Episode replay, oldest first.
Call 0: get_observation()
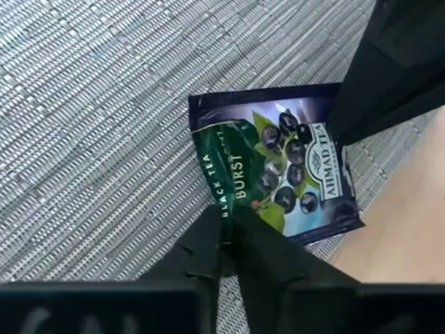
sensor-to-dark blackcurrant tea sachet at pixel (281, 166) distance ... 12.0 cm.
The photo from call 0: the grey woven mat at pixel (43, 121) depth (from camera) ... 9.1 cm.
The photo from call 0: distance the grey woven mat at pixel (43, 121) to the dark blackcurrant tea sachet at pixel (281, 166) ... 8.5 cm.
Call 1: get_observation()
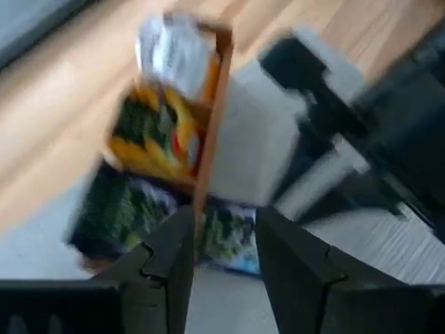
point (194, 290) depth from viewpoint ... 26.0 cm.
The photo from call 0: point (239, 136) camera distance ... 11.4 cm.
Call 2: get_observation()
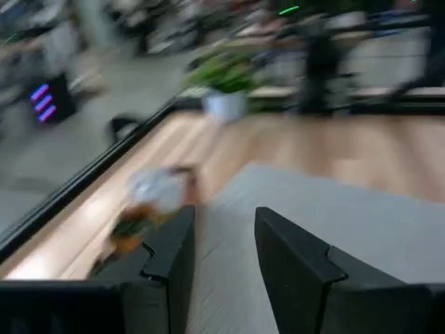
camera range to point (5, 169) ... 260.7 cm.
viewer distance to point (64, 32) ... 349.7 cm.
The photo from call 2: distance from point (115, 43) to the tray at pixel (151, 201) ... 483.3 cm.
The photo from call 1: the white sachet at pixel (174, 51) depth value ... 27.2 cm.
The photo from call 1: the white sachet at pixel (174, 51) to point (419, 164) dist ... 21.1 cm.
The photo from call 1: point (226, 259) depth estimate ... 27.5 cm.
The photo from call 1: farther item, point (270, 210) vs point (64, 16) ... Point (64, 16).
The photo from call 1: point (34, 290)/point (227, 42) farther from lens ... Point (227, 42).
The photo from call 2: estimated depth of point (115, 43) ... 450.3 cm.
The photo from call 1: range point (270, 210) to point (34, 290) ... 8.0 cm.
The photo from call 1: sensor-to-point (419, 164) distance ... 16.2 cm.
